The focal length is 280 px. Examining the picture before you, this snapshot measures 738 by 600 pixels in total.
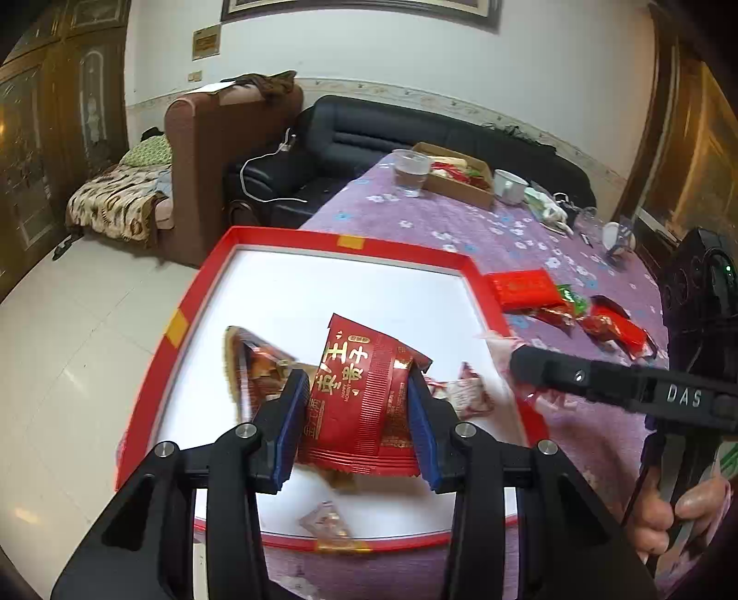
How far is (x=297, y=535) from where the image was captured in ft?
0.375

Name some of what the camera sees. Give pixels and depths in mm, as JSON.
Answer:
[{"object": "sofa", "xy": [369, 138], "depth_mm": 1398}, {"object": "tray", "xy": [203, 296], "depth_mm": 216}, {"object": "cup", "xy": [409, 172], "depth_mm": 460}]

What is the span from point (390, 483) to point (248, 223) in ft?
4.470

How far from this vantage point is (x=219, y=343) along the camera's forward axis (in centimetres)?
19.8

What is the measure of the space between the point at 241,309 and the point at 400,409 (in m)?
0.168

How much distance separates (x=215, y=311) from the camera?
0.718 ft

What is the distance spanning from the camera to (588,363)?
0.321ft

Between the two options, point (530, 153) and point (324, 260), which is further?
point (530, 153)

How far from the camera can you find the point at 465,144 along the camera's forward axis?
1.302 metres

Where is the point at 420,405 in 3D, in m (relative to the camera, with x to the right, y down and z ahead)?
(0.023, 0.035, 0.092)

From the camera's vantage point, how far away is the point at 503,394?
200mm

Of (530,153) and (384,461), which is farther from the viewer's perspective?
(530,153)

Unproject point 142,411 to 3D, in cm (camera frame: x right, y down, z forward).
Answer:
(-12.7, 6.5, 12.6)

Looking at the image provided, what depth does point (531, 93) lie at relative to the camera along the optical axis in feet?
3.721

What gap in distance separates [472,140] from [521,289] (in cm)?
140.8

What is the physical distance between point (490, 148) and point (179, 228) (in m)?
1.708

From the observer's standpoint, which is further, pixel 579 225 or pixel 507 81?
pixel 507 81

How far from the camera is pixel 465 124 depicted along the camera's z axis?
51.65 inches
